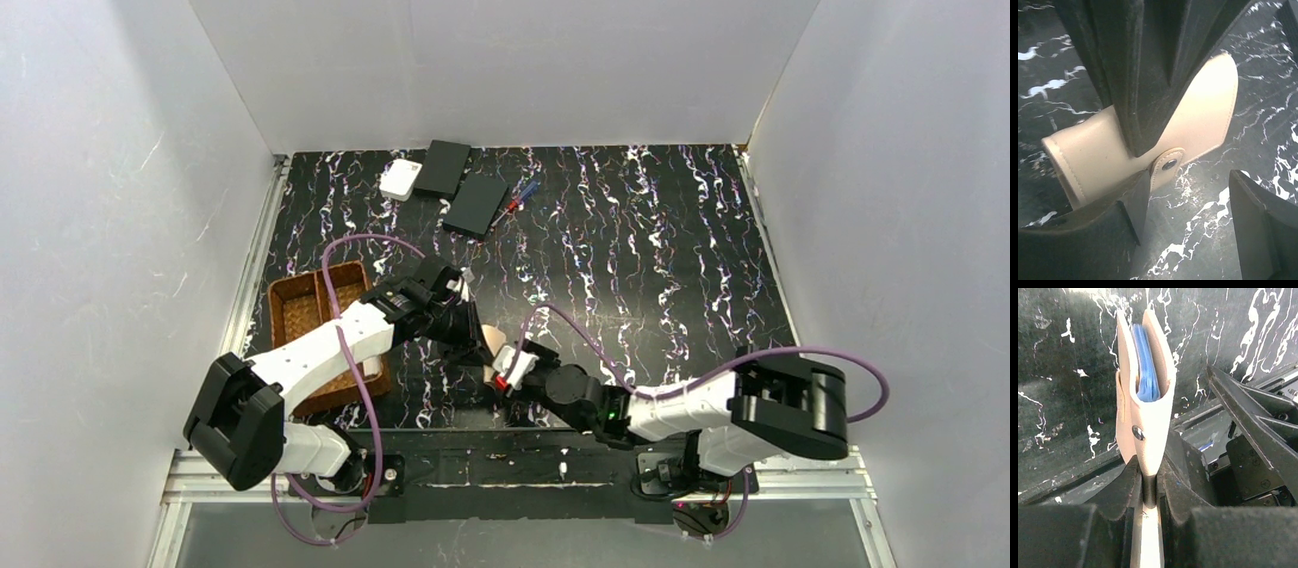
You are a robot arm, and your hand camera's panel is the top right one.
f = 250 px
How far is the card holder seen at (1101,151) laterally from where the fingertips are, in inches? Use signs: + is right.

-1.2

